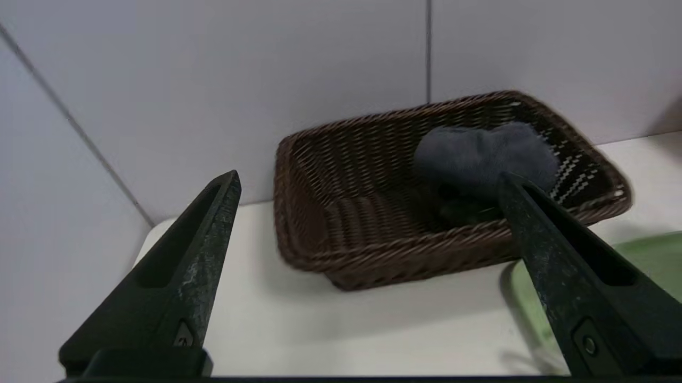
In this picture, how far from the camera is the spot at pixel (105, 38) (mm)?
333 millimeters, roughly.
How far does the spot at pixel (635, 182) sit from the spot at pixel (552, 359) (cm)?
Approximately 26.0 centimeters.
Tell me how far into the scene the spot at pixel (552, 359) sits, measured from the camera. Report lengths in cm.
I'd estimate 26.6 centimeters.
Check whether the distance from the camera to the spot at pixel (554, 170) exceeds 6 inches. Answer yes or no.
Yes.
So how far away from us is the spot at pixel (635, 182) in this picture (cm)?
39.5 centimeters, roughly.
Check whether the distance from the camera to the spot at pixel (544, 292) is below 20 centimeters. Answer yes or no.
Yes.
